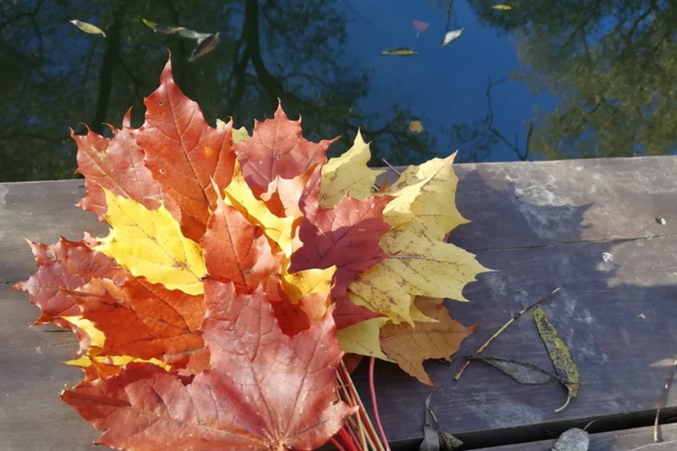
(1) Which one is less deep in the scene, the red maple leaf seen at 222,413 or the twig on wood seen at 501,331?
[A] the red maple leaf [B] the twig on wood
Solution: [A]
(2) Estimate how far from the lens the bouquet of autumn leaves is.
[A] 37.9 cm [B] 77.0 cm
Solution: [A]
